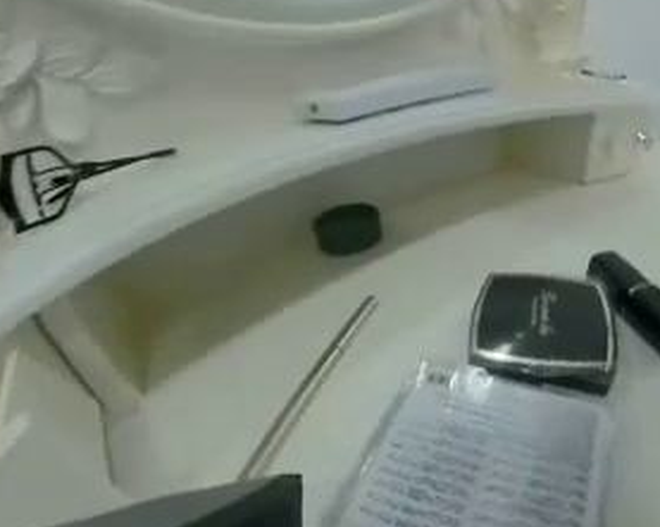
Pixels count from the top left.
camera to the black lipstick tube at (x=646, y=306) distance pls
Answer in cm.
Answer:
12.3 cm.
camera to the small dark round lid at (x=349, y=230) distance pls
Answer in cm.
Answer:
26.0 cm.
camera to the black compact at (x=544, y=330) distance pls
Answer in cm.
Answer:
13.1 cm.
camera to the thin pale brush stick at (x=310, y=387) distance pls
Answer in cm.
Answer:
16.9 cm.
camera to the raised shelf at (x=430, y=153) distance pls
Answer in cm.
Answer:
32.8 cm.
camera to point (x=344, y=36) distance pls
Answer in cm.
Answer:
25.0 cm.
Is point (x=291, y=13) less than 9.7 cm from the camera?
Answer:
No.
